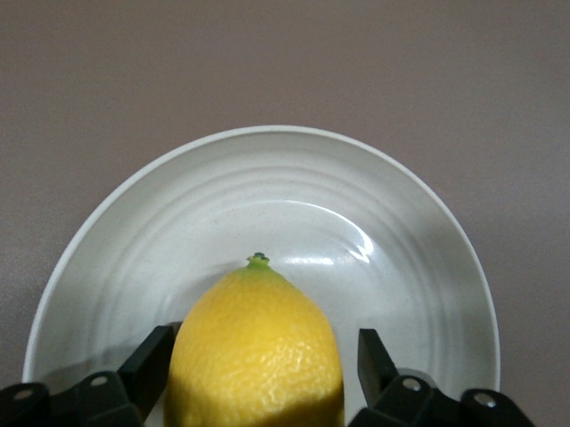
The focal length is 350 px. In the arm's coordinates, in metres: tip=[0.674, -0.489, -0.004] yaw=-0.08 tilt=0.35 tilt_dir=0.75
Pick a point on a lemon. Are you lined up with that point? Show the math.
Lemon: at (254, 357)
Going straight down, the gripper lands at: (266, 347)
Offset right in the image ≈ -0.014 m
Offset up in the image ≈ 0.011 m (as if seen from straight overhead; perspective puts the point's pixel below the landing spot)
Image right, in the arm's axes = (cos(yaw), sin(yaw)) = (cos(-0.08), sin(-0.08)) = (0.997, -0.080)
Image up, in the arm's axes = (-sin(yaw), cos(yaw)) = (0.080, 0.997)
Move = offset right × image right + offset up × image up = -0.014 × (0.997, -0.080) + 0.011 × (0.080, 0.997) = (-0.013, 0.012) m
Goal = tip + move = (0.674, -0.489) + (-0.013, 0.012) = (0.661, -0.477) m
Distance to move = √((-0.013)² + 0.012²) = 0.018 m
Lined up (within 0.02 m)? 0.018 < 0.02, so yes
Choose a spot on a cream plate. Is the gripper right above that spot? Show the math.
Cream plate: at (267, 178)
Going straight down, the gripper lands at: (266, 347)
Offset right in the image ≈ -0.001 m
Offset up in the image ≈ 0.079 m
Image right, in the arm's axes = (cos(yaw), sin(yaw)) = (cos(-0.08), sin(-0.08)) = (0.997, -0.080)
Image up, in the arm's axes = (-sin(yaw), cos(yaw)) = (0.080, 0.997)
Move = offset right × image right + offset up × image up = -0.001 × (0.997, -0.080) + 0.079 × (0.080, 0.997) = (0.005, 0.079) m
Goal = tip + move = (0.674, -0.489) + (0.005, 0.079) = (0.679, -0.410) m
Distance to move = √(0.005² + 0.079²) = 0.079 m
Lined up (within 0.02 m)? 0.079 ≥ 0.02, so no
